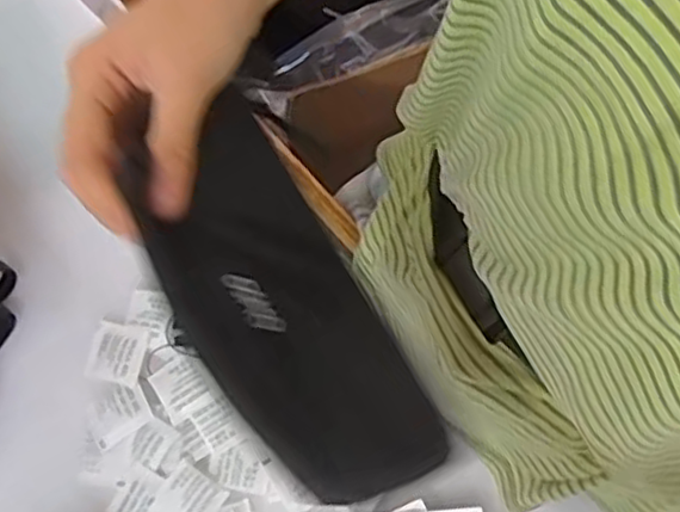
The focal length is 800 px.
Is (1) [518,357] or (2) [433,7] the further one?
(2) [433,7]

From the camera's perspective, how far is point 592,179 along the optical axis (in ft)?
0.87

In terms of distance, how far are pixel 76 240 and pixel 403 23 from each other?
0.52 meters

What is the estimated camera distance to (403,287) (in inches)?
17.85

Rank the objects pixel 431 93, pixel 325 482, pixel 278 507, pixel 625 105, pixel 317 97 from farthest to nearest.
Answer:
pixel 317 97 → pixel 278 507 → pixel 431 93 → pixel 325 482 → pixel 625 105

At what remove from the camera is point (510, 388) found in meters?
0.39

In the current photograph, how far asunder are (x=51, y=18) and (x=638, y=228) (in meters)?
0.54

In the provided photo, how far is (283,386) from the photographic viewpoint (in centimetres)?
33.9

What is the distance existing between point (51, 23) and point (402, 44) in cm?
42.9

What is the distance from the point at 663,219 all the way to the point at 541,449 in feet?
0.69

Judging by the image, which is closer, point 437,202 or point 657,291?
point 657,291

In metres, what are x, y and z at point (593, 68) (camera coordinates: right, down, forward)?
(0.077, -0.057, 0.243)

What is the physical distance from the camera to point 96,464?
1.733 feet

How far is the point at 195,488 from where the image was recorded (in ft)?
1.71

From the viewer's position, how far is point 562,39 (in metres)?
0.25

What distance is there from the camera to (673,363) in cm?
25.5

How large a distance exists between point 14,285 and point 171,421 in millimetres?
154

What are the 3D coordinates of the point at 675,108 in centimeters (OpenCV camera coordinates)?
(9.3, -4.1, 22.1)

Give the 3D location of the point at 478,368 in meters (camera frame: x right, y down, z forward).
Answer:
(0.069, 0.056, 0.396)

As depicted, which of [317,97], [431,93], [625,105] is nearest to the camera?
[625,105]

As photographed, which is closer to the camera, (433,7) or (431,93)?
(431,93)

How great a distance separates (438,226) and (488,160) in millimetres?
86

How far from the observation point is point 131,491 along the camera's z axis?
1.713ft
